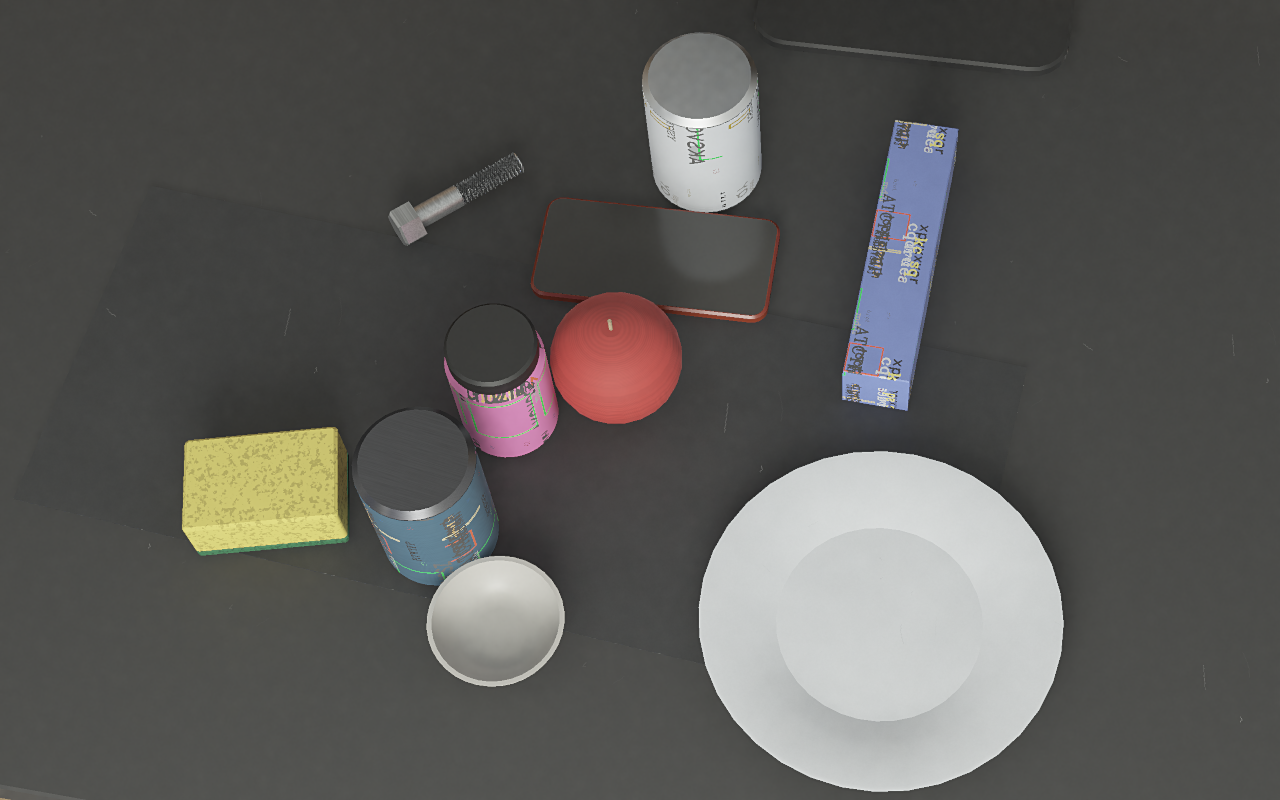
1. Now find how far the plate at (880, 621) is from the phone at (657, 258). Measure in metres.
0.29
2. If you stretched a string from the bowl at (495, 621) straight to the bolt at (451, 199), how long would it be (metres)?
0.30
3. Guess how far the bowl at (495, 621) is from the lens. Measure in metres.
1.34
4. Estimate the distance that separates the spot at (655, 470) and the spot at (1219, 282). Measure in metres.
0.39
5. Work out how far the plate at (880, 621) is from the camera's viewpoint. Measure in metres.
1.32
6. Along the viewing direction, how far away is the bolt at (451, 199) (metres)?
1.46
